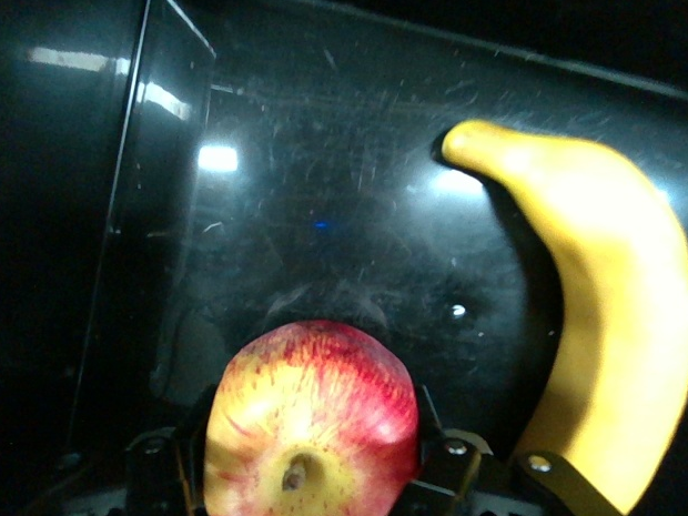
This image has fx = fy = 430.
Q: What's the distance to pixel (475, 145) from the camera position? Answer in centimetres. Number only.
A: 15.8
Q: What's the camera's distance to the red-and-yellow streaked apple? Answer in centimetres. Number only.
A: 11.0
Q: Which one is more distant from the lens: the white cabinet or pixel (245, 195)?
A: can't see any white cabinet
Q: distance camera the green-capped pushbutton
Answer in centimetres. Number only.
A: no green-capped pushbutton in view
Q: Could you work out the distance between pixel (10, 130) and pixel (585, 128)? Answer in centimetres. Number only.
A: 20.3
